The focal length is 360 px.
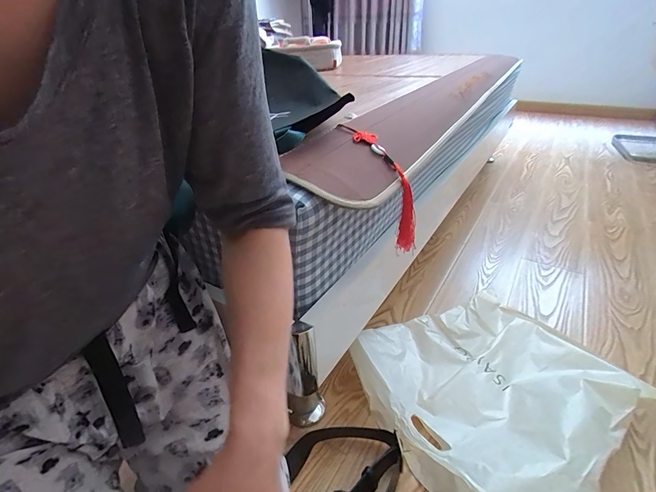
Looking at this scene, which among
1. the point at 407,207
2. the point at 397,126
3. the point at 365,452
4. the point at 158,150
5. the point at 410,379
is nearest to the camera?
the point at 158,150

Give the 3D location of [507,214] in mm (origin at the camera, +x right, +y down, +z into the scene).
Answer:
(727, -127, 1439)

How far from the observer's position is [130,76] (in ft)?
0.73

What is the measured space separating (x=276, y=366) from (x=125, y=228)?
174 mm

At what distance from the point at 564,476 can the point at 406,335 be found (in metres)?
0.37

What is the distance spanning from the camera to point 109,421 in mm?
394

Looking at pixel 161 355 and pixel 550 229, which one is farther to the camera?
pixel 550 229

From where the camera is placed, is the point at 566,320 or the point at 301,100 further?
the point at 566,320

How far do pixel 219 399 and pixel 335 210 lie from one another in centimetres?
29.7

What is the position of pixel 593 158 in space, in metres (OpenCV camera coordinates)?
(1.577, -0.522, 2.112)

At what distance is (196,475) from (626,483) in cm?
67.8

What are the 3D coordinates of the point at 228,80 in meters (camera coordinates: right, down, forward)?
(-0.073, -0.122, 0.263)

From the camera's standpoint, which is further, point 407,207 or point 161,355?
point 407,207

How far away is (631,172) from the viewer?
1.82 m

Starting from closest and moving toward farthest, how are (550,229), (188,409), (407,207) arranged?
(188,409) → (407,207) → (550,229)

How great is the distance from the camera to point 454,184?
5.262 ft

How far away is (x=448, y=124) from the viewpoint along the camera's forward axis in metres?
0.94

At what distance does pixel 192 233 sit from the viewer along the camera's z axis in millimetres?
527

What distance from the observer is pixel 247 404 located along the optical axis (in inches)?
12.12

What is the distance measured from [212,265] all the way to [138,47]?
374mm

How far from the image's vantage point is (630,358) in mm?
837

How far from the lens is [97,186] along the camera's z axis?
24.0 cm

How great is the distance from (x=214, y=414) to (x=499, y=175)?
182.8 cm
